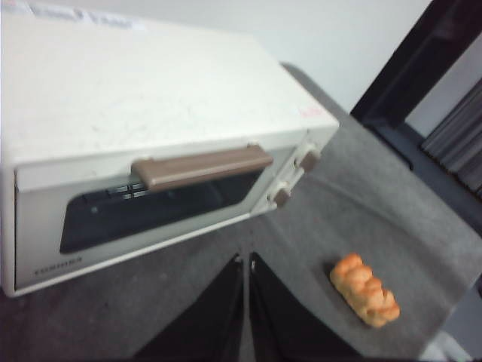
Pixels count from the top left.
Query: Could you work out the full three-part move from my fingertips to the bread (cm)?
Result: 17 centimeters right, 25 centimeters down, 28 centimeters forward
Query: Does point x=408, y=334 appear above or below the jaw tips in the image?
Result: below
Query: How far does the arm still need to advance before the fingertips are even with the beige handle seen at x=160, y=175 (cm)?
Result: roughly 14 centimeters
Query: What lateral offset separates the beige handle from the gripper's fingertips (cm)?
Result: 7 centimeters left
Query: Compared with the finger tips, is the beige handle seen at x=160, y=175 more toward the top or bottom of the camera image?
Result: top
